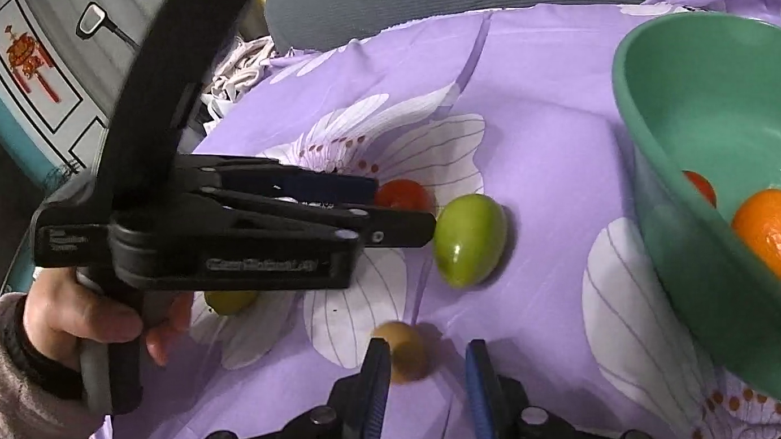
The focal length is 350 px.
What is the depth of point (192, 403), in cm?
16.7
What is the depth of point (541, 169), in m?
0.157
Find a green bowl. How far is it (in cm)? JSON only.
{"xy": [703, 105], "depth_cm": 14.0}
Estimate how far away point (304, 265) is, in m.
0.102
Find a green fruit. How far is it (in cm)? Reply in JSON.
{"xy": [471, 231], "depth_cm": 14.2}
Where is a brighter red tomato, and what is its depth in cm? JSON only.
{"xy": [401, 192], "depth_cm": 18.3}
